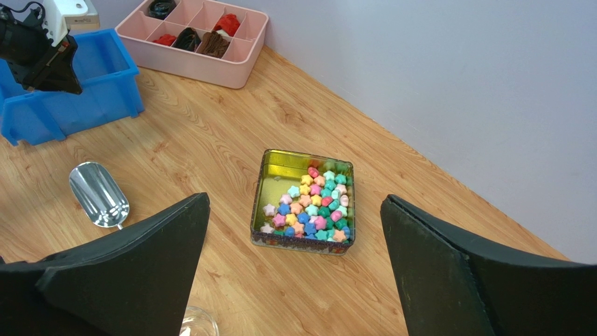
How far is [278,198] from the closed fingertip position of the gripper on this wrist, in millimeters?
423

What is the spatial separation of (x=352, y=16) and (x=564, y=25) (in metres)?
0.346

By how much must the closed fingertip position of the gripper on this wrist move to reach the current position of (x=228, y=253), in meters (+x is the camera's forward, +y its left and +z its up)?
(0.348, 0.109, -0.125)

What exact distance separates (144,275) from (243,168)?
515mm

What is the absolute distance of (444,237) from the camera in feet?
0.292

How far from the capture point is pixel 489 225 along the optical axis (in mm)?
603

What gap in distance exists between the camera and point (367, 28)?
61.0 cm

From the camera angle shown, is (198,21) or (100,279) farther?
(198,21)

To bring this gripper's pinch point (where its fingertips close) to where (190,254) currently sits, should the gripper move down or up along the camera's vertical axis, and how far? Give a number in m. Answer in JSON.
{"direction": "down", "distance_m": 0.019}

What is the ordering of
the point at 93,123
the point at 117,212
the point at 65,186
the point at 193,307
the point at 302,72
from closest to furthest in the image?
the point at 193,307 → the point at 117,212 → the point at 65,186 → the point at 93,123 → the point at 302,72

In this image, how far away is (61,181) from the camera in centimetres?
52.7

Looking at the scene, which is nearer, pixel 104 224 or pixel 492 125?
pixel 104 224

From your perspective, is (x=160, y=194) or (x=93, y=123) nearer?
(x=160, y=194)

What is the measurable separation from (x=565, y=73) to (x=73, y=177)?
75.6 centimetres

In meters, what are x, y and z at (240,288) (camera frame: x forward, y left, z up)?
(0.469, 0.085, -0.190)

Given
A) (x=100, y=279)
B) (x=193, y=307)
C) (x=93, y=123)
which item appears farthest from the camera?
(x=93, y=123)

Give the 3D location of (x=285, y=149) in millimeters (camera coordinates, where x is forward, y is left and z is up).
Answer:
(644, 20, 38)

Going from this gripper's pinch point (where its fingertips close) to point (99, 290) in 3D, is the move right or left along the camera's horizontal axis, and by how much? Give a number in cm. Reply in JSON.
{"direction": "left", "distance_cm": 4.4}

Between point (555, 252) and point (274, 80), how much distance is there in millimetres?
709

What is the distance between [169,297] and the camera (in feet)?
0.343

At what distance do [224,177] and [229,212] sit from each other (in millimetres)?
76

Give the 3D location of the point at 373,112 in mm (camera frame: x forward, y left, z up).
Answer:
(721, -190, 130)

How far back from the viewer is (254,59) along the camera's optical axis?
2.461ft

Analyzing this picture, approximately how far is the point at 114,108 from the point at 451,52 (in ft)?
2.112

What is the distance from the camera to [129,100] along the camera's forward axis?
595mm

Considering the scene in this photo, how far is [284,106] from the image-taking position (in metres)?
0.717

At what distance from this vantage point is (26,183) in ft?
1.696
